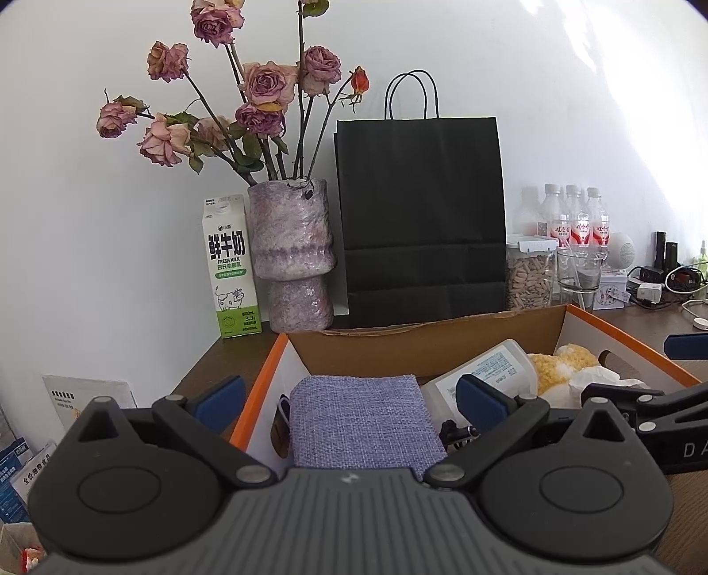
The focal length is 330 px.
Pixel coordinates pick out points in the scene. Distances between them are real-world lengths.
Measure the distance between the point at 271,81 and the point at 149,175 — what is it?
38.9 cm

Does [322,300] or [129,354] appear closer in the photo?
[322,300]

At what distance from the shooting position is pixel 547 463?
55mm

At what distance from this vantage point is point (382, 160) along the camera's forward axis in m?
0.463

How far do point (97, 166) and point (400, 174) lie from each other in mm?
663

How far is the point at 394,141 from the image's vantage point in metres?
0.458

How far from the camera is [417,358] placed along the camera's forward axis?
34.1 centimetres

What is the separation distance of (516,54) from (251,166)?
0.584 meters

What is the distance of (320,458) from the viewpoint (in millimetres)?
153

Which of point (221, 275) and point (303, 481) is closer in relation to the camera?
point (303, 481)

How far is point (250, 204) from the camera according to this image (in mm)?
479

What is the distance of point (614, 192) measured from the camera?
553 mm

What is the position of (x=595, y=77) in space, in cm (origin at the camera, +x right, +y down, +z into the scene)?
(57.4, -51.2, 48.2)

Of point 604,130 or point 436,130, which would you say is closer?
point 436,130

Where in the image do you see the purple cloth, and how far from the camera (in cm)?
(363, 427), 16.9 cm

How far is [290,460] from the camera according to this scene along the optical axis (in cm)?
21.0

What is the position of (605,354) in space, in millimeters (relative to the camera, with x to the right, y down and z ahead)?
(257, 60, 258)

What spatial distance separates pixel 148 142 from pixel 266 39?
1.171 ft
